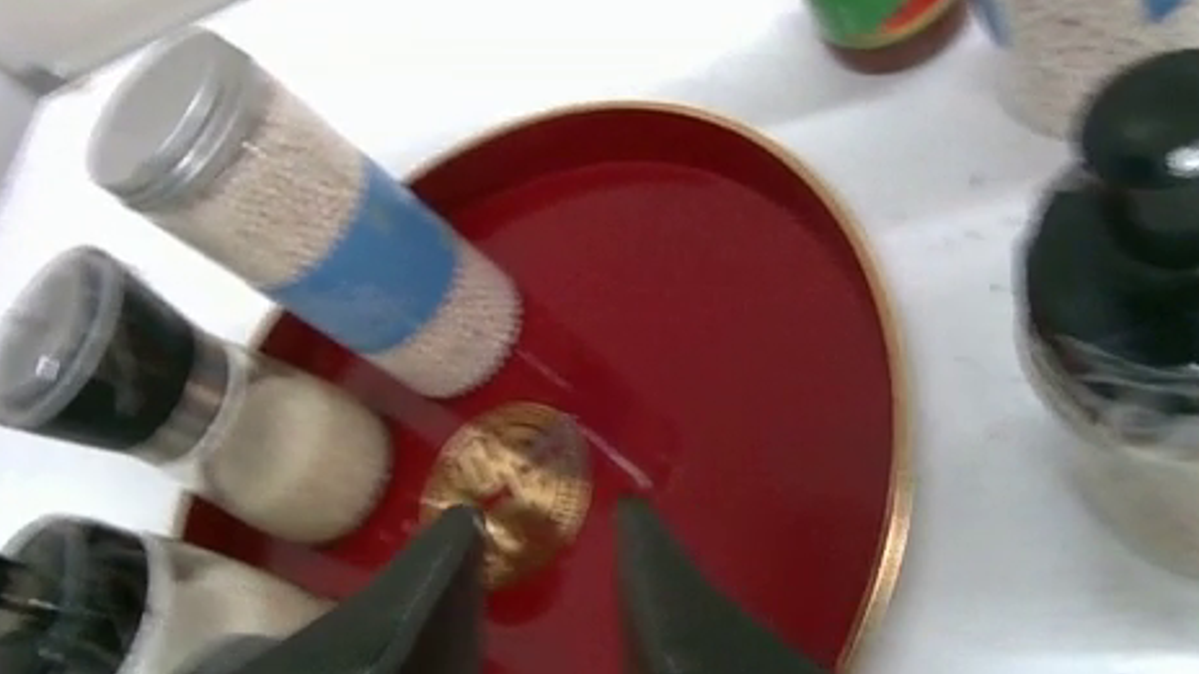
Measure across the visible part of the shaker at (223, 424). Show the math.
True span ≈ 14.0 cm
Edge pixels: (5, 315), (375, 500)
Span in pixels = √((375 - 5)² + (500 - 315)²) = 414 px
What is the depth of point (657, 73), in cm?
41.7
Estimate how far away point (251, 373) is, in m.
0.358
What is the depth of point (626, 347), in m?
0.361
